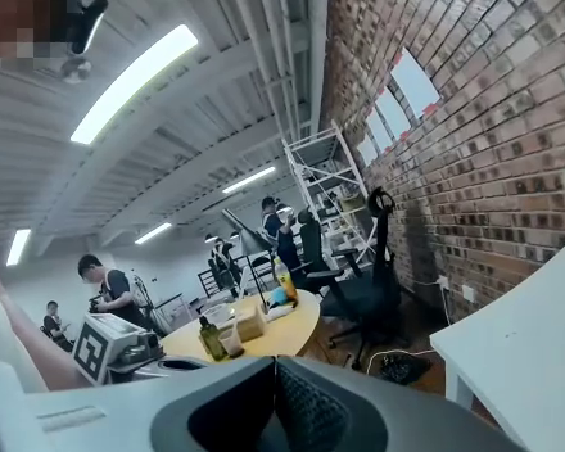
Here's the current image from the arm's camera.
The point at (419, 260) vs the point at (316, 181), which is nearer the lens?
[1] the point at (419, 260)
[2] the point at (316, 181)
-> 1
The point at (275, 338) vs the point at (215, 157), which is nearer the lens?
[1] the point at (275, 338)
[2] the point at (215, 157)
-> 1
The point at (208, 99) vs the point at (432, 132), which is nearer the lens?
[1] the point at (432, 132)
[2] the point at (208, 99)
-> 1
